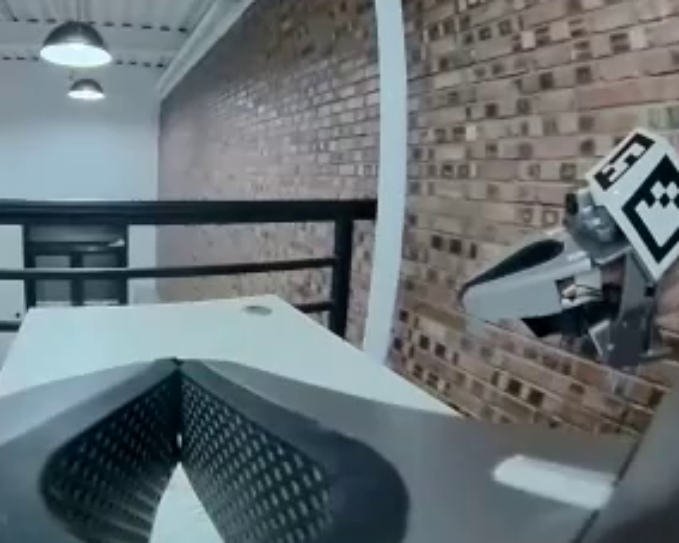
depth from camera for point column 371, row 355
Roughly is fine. 1.4 metres
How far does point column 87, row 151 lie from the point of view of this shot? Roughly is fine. 4.1 metres
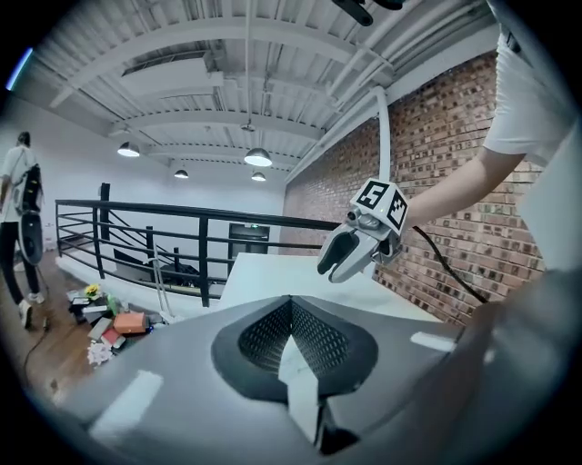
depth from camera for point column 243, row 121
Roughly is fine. 2.3 metres
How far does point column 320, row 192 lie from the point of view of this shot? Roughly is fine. 2.7 metres
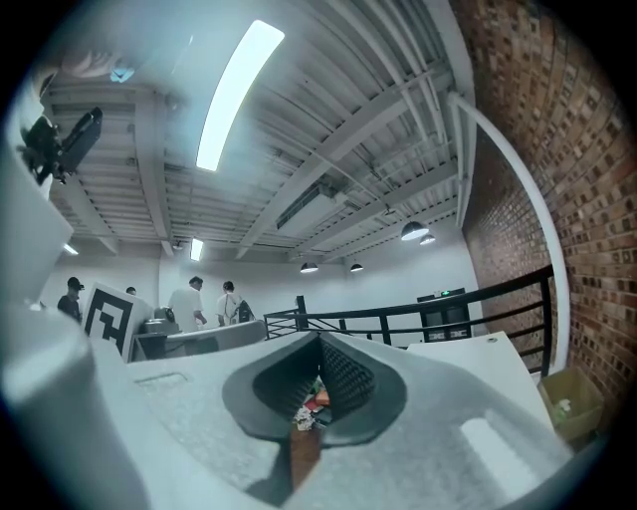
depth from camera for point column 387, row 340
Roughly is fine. 1.3 metres
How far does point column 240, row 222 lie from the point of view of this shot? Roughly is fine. 3.1 metres
